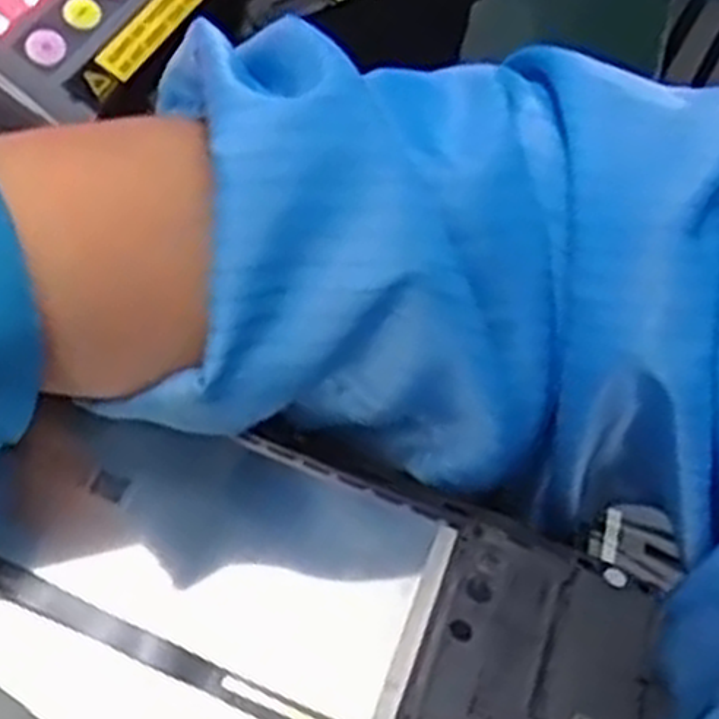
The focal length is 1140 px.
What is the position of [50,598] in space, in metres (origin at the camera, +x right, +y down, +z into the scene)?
(-0.062, 0.048, 0.227)

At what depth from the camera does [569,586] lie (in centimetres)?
25.2

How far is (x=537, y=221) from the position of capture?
0.254 meters

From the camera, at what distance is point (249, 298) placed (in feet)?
0.707

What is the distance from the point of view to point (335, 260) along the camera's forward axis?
22.1cm

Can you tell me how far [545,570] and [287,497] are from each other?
0.061m

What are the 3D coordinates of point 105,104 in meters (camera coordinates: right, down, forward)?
(-0.060, -0.061, 0.263)

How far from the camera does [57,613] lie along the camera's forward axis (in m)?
0.226

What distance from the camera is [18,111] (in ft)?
0.846

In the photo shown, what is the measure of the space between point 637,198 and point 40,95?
134 mm

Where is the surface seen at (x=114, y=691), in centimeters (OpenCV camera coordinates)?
(-4.7, 6.4, 21.9)

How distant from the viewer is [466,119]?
25.3 cm

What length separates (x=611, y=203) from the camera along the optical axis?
25.0 cm

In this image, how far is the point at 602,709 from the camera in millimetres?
236
